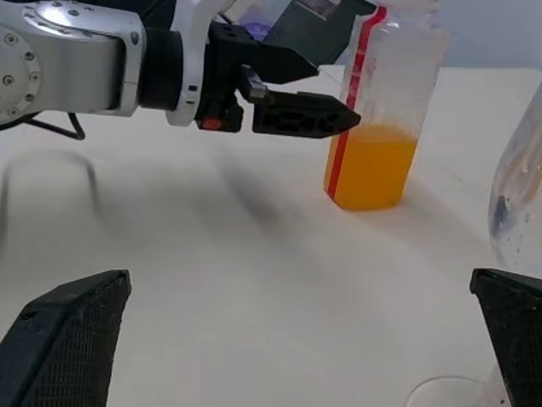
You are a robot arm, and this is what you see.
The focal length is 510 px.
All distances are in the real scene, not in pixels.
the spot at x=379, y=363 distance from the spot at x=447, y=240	13.7 centimeters.
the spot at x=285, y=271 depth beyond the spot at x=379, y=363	5.7 centimeters.
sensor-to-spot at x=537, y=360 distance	8.2 centimeters.
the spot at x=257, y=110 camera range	31.2 centimeters.
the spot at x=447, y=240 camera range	35.7 centimeters.
